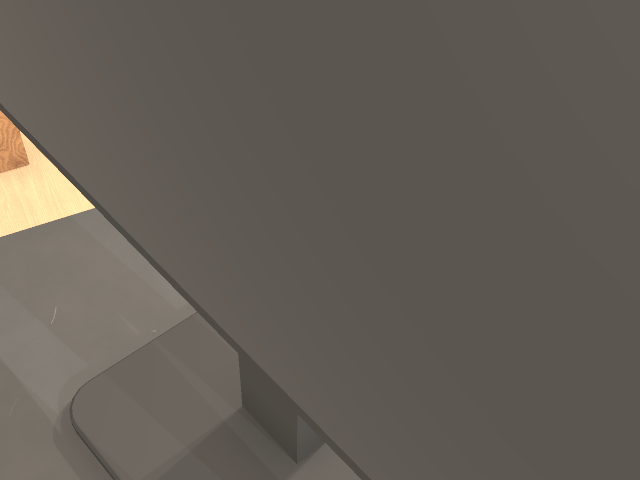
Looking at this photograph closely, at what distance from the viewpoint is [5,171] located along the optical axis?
1713mm

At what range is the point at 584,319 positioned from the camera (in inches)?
10.91

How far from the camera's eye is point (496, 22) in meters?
0.24

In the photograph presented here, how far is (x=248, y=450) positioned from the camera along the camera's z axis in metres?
0.58

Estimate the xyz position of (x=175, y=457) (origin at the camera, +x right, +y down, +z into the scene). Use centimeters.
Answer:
(-9.0, 13.5, 58.0)

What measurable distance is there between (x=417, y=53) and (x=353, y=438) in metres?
0.24

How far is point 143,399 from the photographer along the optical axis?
60.7cm

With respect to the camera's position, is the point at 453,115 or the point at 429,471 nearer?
the point at 453,115

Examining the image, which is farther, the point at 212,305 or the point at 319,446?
the point at 319,446

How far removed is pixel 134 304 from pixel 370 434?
28.2 centimetres

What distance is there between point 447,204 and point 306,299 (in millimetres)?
135

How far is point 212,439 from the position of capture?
1.932 ft

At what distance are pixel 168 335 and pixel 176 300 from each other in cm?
4.0

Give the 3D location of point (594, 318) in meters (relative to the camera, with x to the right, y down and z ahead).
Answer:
(0.080, 0.023, 0.273)

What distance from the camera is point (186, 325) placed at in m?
0.65

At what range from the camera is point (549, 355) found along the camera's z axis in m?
0.30

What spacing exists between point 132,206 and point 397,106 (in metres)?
0.28

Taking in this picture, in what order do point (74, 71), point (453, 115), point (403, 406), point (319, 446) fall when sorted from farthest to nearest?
point (319, 446), point (74, 71), point (403, 406), point (453, 115)

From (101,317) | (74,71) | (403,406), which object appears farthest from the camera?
(101,317)

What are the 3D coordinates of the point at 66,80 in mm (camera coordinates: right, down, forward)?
(-143, -90, 526)

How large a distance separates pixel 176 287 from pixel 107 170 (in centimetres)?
8.0

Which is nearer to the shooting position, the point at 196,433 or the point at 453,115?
the point at 453,115

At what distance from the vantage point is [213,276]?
500mm
